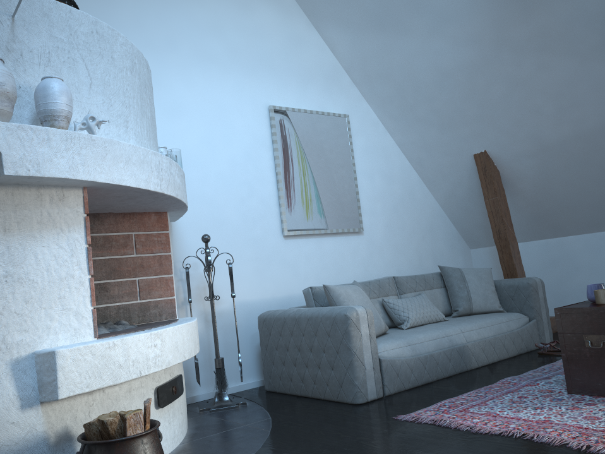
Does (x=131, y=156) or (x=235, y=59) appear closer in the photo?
(x=131, y=156)

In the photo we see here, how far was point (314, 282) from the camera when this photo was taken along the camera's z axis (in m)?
5.09

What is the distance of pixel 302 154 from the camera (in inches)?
204

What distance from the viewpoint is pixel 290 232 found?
4972mm

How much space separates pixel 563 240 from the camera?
18.8ft

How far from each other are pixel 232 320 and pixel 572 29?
347 centimetres

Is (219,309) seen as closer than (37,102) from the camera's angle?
No

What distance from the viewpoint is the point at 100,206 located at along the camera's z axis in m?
3.20

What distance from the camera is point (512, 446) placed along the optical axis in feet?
8.06

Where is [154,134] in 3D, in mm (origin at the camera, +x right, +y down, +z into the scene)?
(-930, -583, 3498)

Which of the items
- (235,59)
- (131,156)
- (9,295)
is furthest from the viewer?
(235,59)

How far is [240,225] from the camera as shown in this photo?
471cm

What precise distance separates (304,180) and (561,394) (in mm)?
2789

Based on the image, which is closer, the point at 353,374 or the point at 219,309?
the point at 353,374

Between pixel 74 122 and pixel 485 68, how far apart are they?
3623 mm

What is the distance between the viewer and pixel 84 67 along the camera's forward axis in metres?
2.80

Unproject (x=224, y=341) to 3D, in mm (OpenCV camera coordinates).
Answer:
(-621, 909, 4456)

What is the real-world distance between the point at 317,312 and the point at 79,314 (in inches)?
68.6

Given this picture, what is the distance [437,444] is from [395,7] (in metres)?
3.76

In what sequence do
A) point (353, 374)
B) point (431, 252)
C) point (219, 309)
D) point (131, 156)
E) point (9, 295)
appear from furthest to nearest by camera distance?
point (431, 252), point (219, 309), point (353, 374), point (131, 156), point (9, 295)

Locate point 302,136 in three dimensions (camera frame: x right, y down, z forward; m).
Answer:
(0.00, -0.85, 5.22)

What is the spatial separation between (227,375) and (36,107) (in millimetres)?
2682

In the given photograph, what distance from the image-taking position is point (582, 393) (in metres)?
3.18
